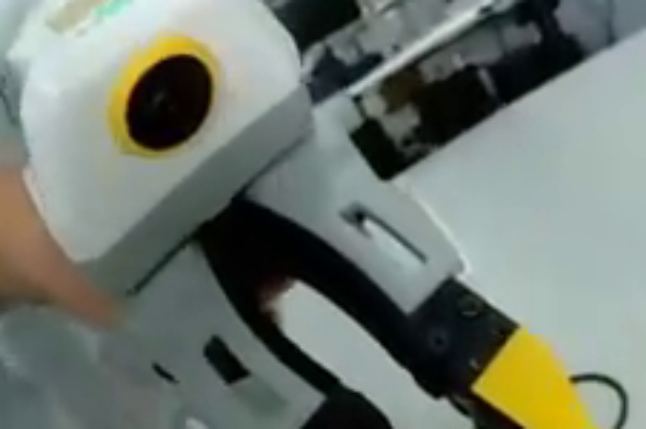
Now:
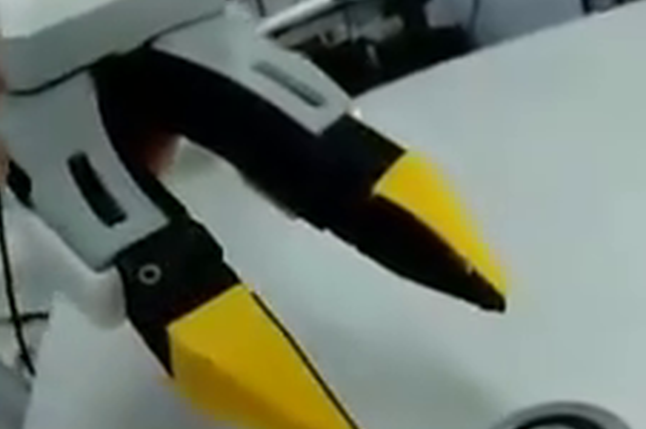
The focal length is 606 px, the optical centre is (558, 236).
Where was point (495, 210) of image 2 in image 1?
out of view
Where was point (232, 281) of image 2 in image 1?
moved
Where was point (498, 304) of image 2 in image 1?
moved
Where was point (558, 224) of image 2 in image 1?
out of view
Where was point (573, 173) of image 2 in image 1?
out of view
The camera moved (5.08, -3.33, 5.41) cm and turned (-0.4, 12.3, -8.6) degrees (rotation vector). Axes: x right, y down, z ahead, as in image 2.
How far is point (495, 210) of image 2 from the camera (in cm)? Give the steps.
Match in image 1: out of view, so can't triangulate
Depth ≈ 29.3 cm
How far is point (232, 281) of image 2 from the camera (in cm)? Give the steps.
Match in image 1: it moved, so can't triangulate
Depth ≈ 11.8 cm
